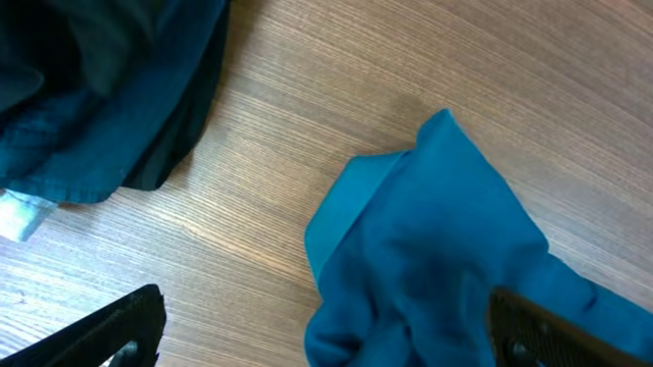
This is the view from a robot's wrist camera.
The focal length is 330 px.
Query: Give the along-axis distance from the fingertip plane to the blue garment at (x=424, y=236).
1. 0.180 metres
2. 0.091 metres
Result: 1
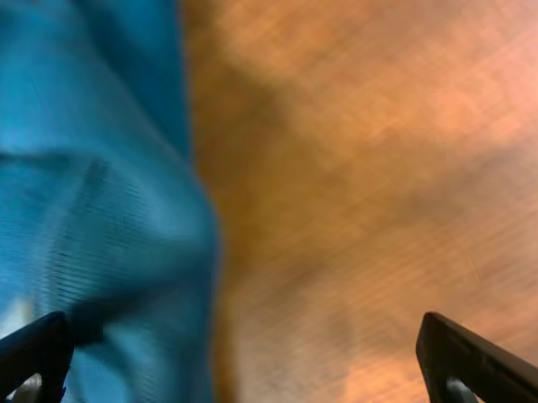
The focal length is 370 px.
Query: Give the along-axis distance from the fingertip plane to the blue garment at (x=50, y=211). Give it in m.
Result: 0.017 metres
